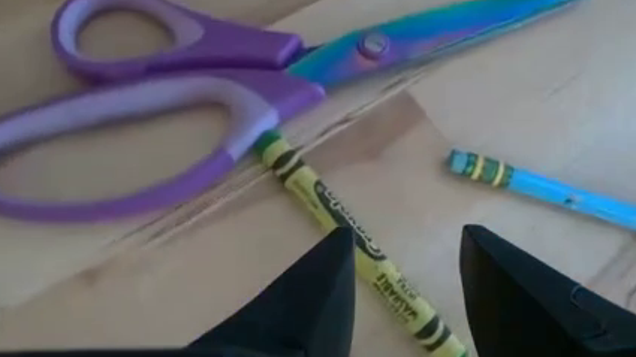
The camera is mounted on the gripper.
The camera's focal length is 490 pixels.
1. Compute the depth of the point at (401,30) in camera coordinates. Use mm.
160 mm
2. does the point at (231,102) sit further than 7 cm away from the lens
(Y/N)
Y
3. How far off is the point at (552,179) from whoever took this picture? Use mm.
151 mm
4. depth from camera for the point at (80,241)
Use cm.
15.0 cm
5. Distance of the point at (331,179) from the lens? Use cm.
15.7 cm
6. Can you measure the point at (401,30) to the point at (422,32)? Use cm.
0.7 cm
